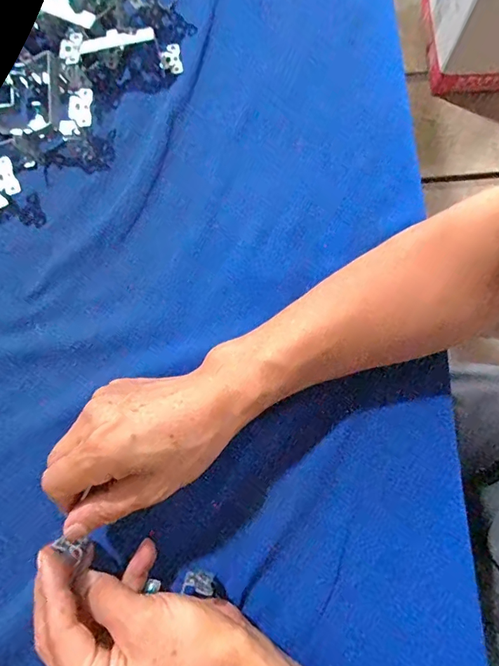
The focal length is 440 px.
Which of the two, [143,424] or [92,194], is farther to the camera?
[92,194]

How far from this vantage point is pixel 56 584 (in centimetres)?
25.4

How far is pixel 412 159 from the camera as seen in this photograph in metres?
0.38

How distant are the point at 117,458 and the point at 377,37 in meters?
0.42

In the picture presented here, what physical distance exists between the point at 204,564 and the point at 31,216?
1.024 ft

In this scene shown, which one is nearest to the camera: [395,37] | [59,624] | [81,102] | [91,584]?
[59,624]

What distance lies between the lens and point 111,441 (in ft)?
0.81

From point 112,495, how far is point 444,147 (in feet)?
3.67

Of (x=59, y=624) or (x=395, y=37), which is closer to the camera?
(x=59, y=624)

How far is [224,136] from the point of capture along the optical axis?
0.39 metres

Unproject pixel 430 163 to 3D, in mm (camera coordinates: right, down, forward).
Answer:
(436, -407, 1056)

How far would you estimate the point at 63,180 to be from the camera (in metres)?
0.38

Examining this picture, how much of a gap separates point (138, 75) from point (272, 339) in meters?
0.28

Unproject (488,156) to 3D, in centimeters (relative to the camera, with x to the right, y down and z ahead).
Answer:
(57.7, -42.7, 105.9)

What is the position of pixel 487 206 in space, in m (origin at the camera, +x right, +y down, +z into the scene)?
(0.154, -0.081, 0.283)

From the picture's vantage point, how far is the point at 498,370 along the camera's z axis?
0.47m

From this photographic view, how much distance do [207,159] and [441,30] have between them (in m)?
0.95

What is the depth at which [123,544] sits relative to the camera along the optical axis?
31.7 centimetres

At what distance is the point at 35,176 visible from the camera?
1.241 feet

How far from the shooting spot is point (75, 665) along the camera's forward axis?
0.23 m

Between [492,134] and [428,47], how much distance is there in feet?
0.87

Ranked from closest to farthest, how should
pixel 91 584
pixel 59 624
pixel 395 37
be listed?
pixel 59 624 < pixel 91 584 < pixel 395 37

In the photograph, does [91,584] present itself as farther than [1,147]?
No
